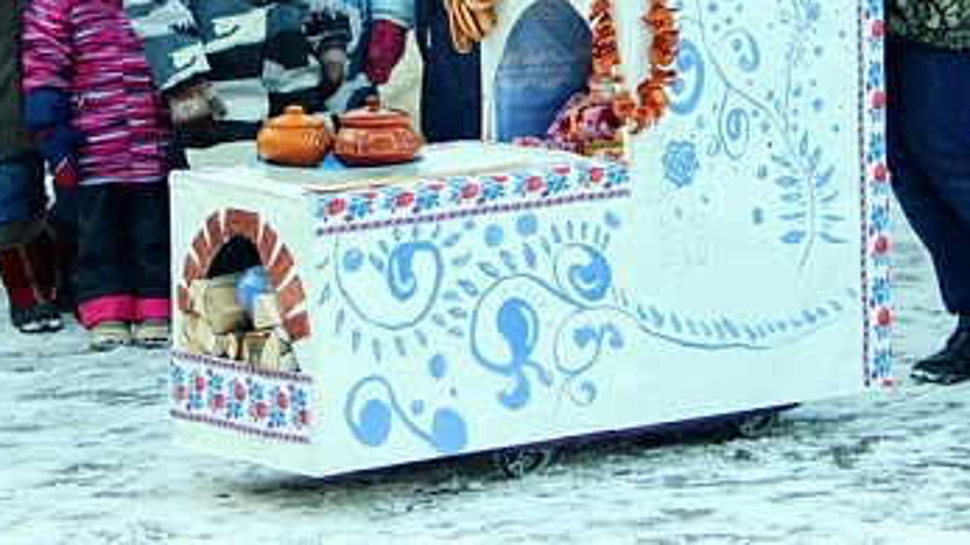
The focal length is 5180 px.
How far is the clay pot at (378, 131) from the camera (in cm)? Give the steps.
Endpoints: (333, 142), (423, 142)
Physical span ≈ 17.5 cm
Apparent span = 423 − 333 = 90 px
Distance = focal length × physical span / apparent span = 5180 × 17.5 / 90 = 1007.2 cm
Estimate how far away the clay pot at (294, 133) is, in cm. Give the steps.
Endpoints: (256, 136), (334, 136)
Physical span ≈ 15.1 cm
Apparent span = 334 − 256 = 78 px
Distance = focal length × physical span / apparent span = 5180 × 15.1 / 78 = 1002.8 cm
